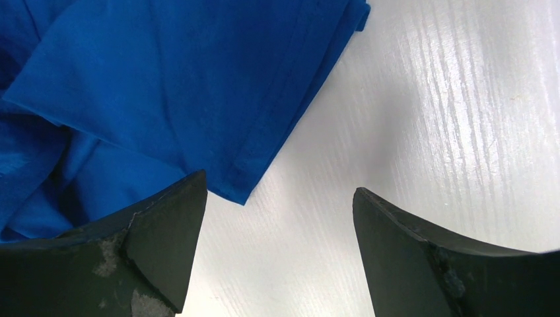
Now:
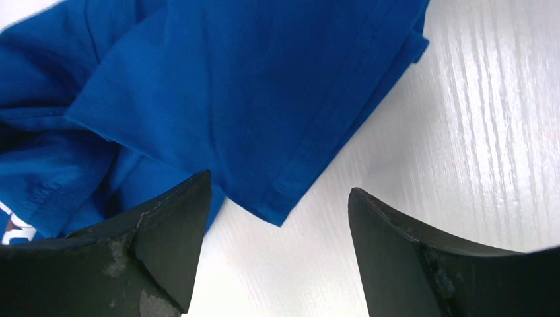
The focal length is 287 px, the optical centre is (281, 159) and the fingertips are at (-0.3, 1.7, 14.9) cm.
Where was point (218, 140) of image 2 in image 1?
[174, 119]
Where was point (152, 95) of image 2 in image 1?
[99, 73]
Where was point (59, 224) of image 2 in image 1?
[4, 217]
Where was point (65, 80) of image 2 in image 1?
[2, 62]
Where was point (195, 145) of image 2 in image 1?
[150, 126]
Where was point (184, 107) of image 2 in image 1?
[136, 87]
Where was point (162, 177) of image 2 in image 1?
[119, 162]
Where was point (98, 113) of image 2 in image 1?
[41, 93]
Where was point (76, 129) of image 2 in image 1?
[18, 113]
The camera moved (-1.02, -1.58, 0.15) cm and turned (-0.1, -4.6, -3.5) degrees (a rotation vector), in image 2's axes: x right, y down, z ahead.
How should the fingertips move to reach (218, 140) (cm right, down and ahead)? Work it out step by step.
Same point in image 1: (174, 119)
Lens distortion: small
With the camera's turn undone = (174, 119) rotated by (0.1, 4.6, 3.5) degrees = (202, 114)
Shift in y = 114 - 140 = -26 px
Pixels from centre = 114 - 159 = -45 px
Depth = (focal length × move down - pixels from centre × move ahead) / shift = (287 × (-1.58) - (-45) × 0.15) / (-26) = (-453.46 - (-6.75)) / (-26) = -446.71 / (-26) = 17.2 cm
Right of the camera = (x - centre x) × depth / focal length = (218 - 281) × 17.2 / 287 = -3.8 cm
Down from the camera = (y - centre y) × depth / focal length = (140 - 159) × 17.2 / 287 = -1.1 cm
From the fingertips = (right, down, depth) - fingertips = (-3.8, -1.1, 17.2) - (-0.3, 1.7, 14.9) = (-3.5, -2.8, 2.3) cm
Would closing now pinch that exact spot? no
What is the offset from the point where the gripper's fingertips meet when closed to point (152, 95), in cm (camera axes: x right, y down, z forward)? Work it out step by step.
Same point in image 1: (99, 73)
Lens distortion: small
With the camera's turn undone = (99, 73) rotated by (0.1, 4.6, 3.5) degrees = (135, 67)
Shift in y = 67 - 95 = -28 px
Pixels from centre = 67 - 159 = -92 px
Depth = (focal length × move down - pixels from centre × move ahead) / shift = (287 × (-1.58) - (-92) × 0.15) / (-28) = (-453.46 - (-13.8)) / (-28) = -439.66 / (-28) = 15.7 cm
Right of the camera = (x - centre x) × depth / focal length = (152 - 281) × 15.7 / 287 = -7.1 cm
Down from the camera = (y - centre y) × depth / focal length = (95 - 159) × 15.7 / 287 = -3.5 cm
From the fingertips = (right, down, depth) - fingertips = (-7.1, -3.5, 15.7) - (-0.3, 1.7, 14.9) = (-6.8, -5.2, 0.8) cm
Would closing now pinch that exact spot? no
